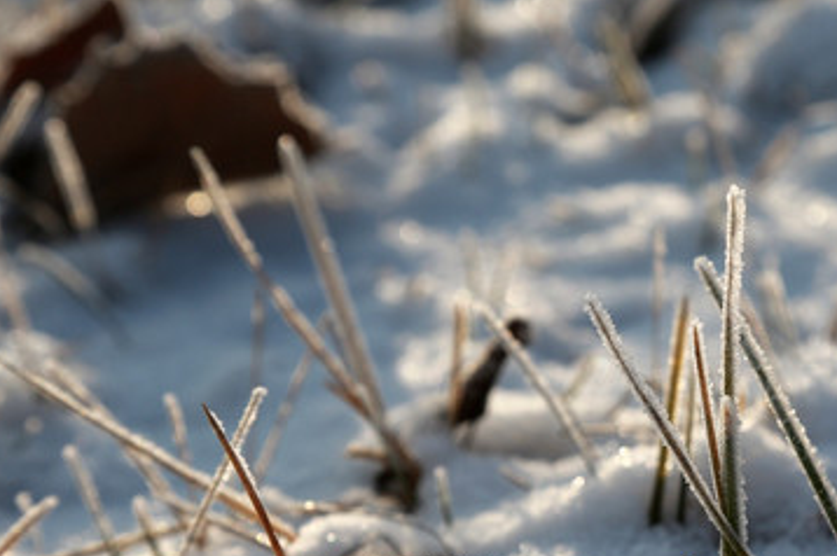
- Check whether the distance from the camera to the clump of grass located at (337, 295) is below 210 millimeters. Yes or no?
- No.
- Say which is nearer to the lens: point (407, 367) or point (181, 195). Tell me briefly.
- Point (407, 367) is nearer.
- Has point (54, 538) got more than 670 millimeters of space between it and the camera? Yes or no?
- No.
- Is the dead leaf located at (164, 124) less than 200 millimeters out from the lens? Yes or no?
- No.
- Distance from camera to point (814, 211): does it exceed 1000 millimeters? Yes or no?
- No.
